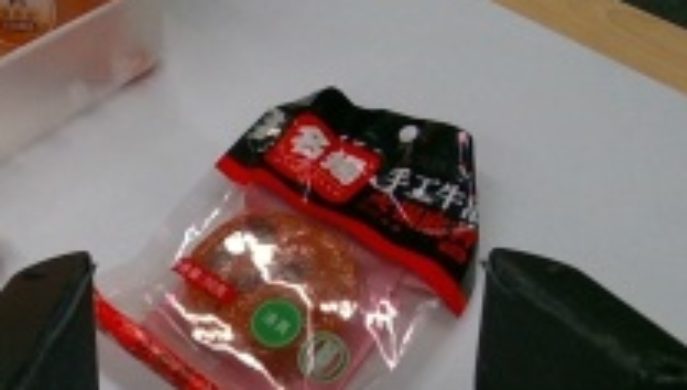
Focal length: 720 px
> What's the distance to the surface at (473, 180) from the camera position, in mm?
289 mm
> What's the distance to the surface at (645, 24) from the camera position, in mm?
429 mm
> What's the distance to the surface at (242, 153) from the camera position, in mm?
298 mm
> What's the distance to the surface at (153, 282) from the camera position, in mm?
268 mm
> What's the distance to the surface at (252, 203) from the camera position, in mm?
281 mm
